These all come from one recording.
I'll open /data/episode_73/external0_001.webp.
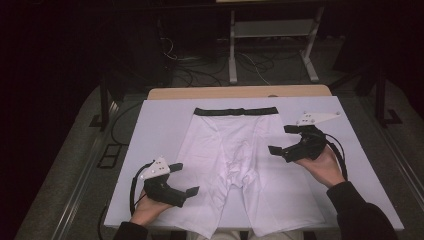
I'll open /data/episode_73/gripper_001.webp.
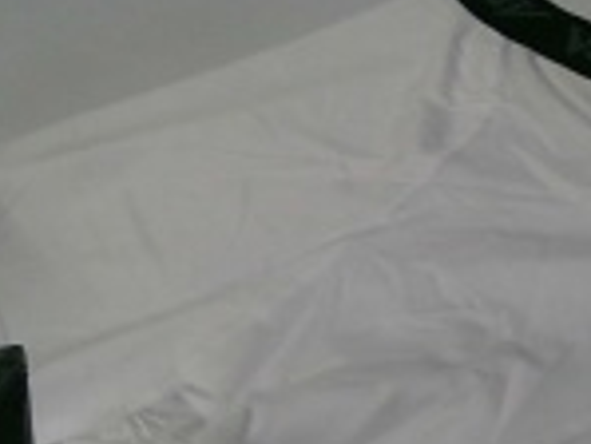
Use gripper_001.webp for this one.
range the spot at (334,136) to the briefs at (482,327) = 120 mm.
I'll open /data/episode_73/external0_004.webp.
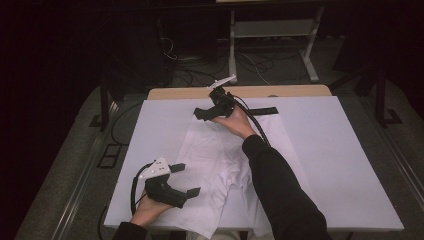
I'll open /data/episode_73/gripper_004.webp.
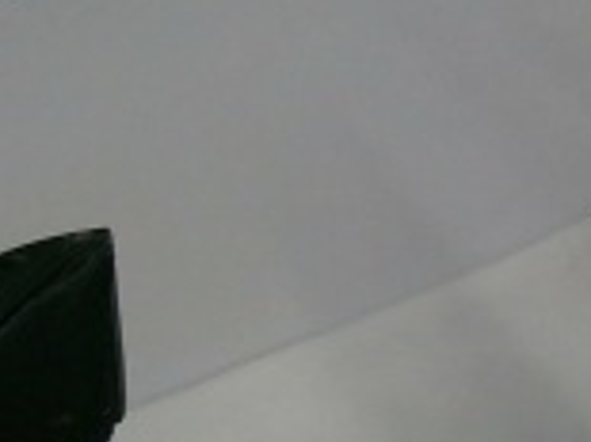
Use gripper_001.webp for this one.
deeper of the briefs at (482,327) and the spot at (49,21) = The spot at (49,21).
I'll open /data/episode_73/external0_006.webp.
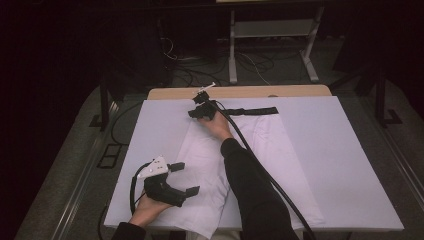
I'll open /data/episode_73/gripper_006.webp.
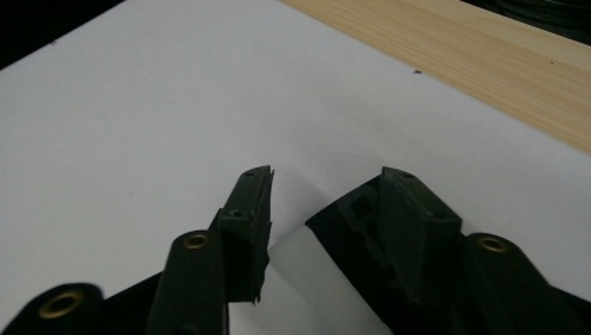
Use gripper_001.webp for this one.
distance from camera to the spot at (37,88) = 426 mm.
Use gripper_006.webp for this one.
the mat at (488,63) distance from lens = 178 mm.
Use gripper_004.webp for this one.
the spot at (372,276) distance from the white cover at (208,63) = 105 mm.
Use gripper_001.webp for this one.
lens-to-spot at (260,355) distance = 276 mm.
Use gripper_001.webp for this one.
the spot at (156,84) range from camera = 410 mm.
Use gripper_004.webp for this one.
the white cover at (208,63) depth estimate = 284 mm.
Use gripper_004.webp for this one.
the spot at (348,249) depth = 226 mm.
